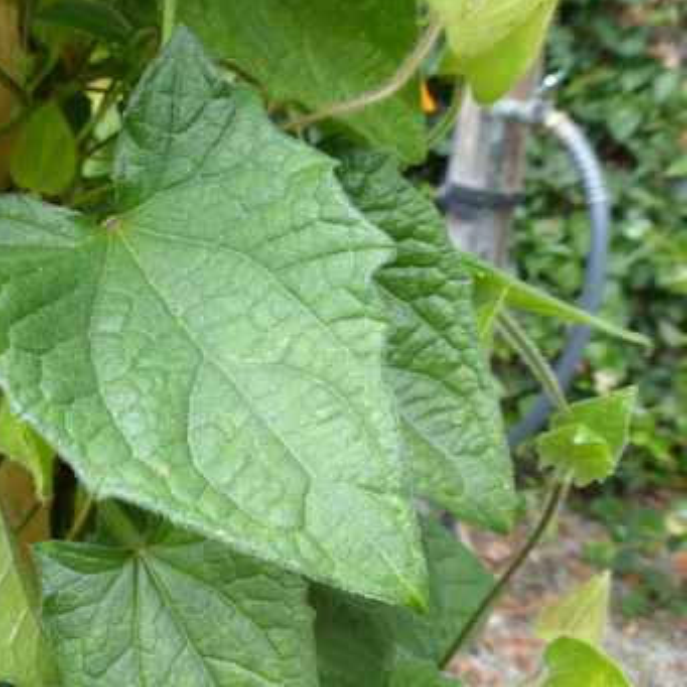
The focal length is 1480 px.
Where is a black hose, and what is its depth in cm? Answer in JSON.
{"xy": [593, 256], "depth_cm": 105.0}
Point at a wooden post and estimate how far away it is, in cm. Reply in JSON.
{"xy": [486, 176], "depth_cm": 102.8}
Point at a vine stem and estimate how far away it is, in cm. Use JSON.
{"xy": [510, 569], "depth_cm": 57.3}
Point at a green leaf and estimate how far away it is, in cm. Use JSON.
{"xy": [202, 335], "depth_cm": 43.8}
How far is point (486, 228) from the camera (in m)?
1.039
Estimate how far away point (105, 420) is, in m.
0.427
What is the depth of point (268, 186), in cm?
45.6
